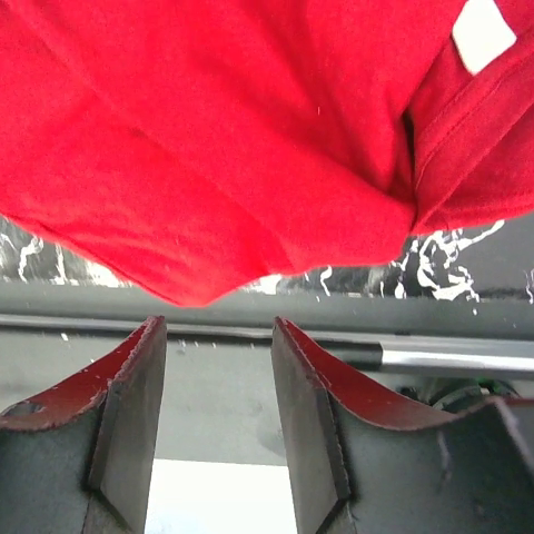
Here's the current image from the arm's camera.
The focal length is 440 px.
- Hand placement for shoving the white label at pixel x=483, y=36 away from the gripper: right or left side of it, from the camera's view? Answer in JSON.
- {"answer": "left"}
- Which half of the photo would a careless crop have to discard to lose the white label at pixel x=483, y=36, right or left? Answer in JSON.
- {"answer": "right"}
